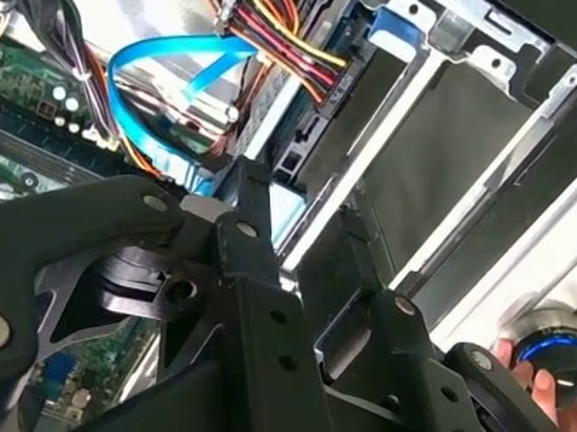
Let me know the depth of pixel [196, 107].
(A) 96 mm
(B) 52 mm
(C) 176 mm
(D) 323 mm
D
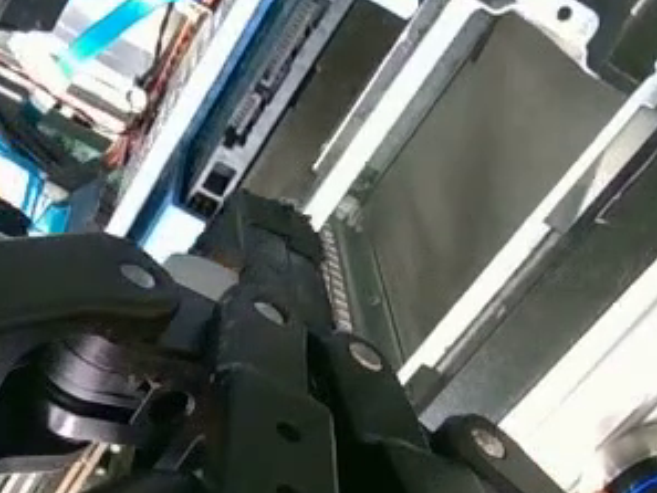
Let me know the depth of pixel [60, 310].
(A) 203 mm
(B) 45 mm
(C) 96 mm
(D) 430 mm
C
